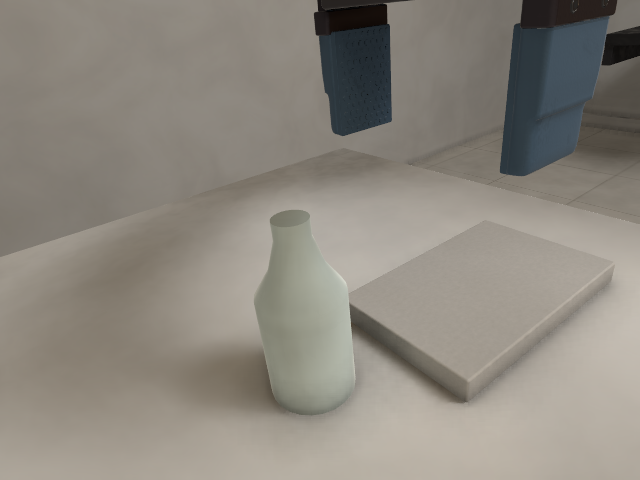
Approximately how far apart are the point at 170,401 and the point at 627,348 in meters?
0.36

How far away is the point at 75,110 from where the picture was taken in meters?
1.70

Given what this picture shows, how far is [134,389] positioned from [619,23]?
3746 mm

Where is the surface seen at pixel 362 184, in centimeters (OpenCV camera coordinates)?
(6.9, -9.0, 71.3)

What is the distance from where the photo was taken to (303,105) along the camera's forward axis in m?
2.31

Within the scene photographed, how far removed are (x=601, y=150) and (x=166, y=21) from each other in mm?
2659

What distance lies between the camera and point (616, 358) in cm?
33.5

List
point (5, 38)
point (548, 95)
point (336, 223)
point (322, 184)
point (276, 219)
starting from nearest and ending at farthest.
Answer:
1. point (548, 95)
2. point (276, 219)
3. point (336, 223)
4. point (322, 184)
5. point (5, 38)

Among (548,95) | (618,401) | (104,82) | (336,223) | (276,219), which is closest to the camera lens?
(548,95)

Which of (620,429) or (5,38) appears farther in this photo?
(5,38)

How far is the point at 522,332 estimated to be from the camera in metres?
0.34

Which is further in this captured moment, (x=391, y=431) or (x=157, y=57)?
(x=157, y=57)

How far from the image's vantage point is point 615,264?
17.47 inches

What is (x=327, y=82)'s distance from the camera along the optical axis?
23.2cm

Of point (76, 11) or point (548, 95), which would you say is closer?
point (548, 95)

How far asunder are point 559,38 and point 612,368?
0.28 meters

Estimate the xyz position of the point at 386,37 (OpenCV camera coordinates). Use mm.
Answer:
(36, -109, 235)

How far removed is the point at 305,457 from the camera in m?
0.29

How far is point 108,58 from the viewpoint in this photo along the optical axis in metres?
1.71

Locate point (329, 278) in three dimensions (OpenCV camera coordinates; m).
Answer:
(0.006, 0.025, 0.290)

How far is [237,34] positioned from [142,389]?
6.400 ft

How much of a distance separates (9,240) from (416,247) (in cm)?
178.3

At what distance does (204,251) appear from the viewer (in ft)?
1.84
